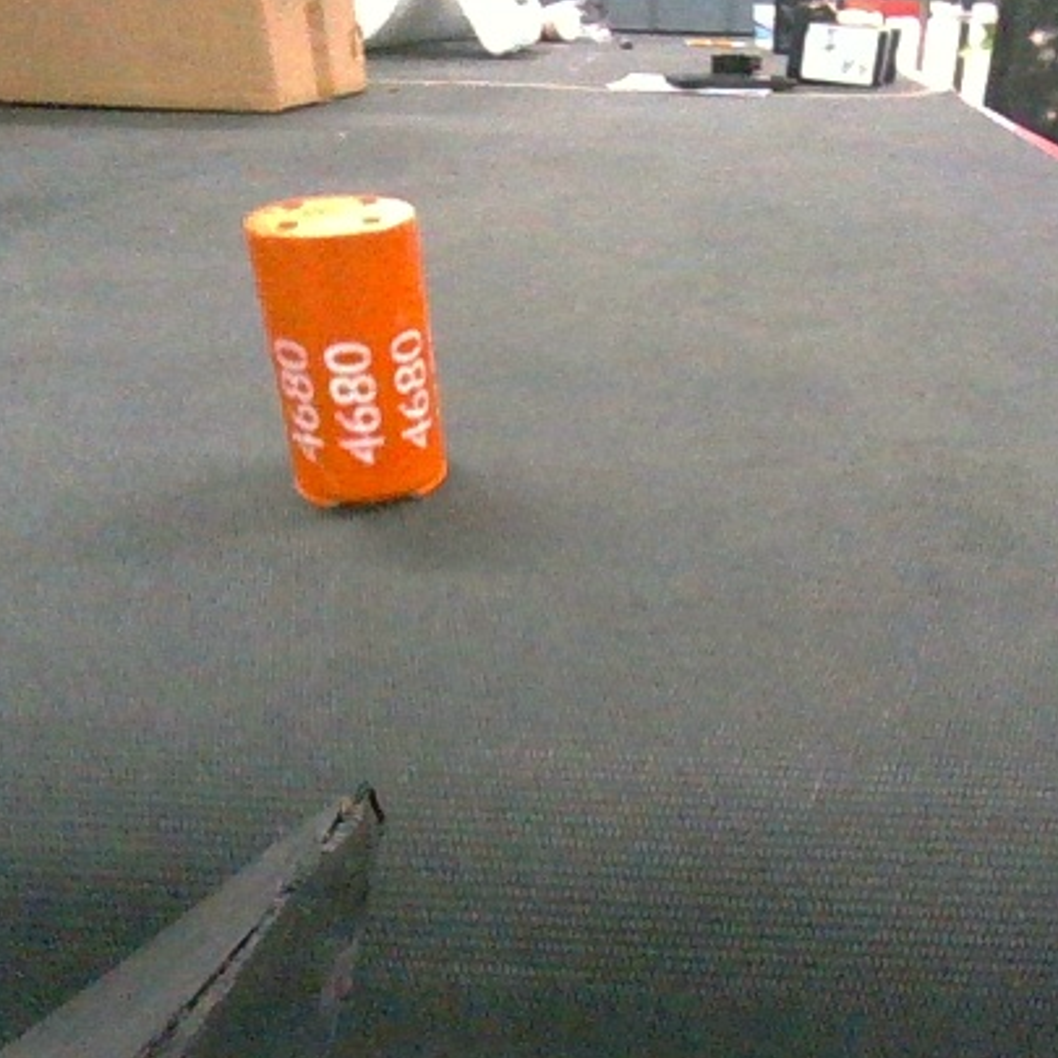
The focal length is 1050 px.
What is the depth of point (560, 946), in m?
0.209
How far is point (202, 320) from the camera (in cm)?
47.5
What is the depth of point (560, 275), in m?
0.560
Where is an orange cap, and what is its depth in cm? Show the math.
Pixel: (351, 348)
Opposite edges: (326, 197), (377, 504)
Size in pixels = sqrt((377 - 326)**2 + (504 - 197)**2) = 311 px
True size ~ 8.8 cm
Depth = focal length * true size / size in pixels = 1050 * 8.8 / 311 = 29.7 cm
